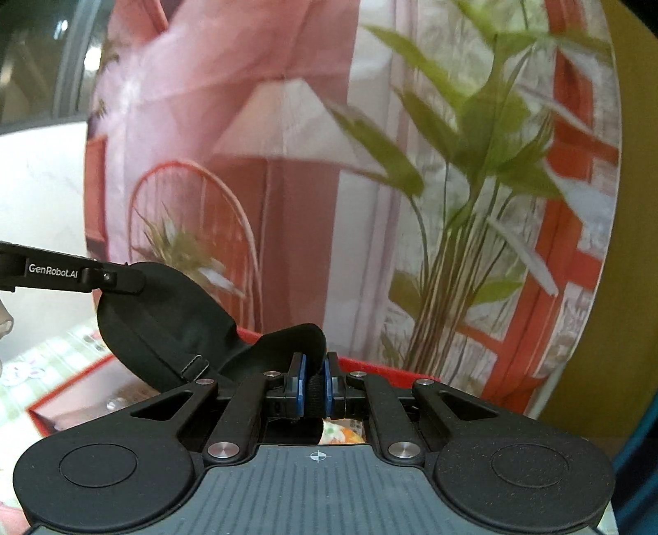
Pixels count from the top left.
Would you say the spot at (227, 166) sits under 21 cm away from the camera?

Nope

